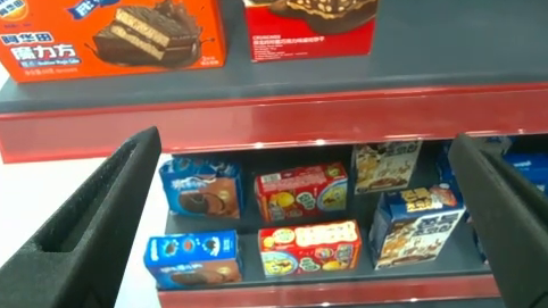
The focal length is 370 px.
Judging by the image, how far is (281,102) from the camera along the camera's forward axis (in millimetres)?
269

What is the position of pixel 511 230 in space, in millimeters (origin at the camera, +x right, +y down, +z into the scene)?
(60, 19, 93)

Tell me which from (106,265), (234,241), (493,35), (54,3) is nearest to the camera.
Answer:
(106,265)

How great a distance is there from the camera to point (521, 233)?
89 millimetres

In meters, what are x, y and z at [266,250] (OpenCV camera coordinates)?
(-0.010, 0.136, 0.519)

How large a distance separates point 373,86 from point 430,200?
269mm

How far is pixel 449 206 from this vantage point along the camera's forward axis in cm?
48.0

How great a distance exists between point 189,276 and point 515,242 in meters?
0.506

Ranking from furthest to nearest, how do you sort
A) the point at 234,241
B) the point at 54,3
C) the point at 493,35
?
1. the point at 234,241
2. the point at 493,35
3. the point at 54,3

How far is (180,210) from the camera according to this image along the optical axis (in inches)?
25.21

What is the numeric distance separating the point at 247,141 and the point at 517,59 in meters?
0.216

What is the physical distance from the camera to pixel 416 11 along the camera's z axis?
0.329 meters

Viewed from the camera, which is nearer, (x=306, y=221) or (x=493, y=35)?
(x=493, y=35)

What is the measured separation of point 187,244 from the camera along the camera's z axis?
20.49 inches

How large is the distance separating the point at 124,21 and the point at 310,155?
419mm

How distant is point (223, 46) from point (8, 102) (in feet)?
0.525

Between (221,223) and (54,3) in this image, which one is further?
(221,223)

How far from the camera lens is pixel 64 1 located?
236mm

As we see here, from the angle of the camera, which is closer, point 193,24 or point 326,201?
point 193,24

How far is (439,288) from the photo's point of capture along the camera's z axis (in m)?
0.563

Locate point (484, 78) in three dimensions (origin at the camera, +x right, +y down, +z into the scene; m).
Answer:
(0.156, -0.056, 0.276)

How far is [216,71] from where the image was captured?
28.0 cm

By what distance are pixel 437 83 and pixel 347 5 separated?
8.8 centimetres
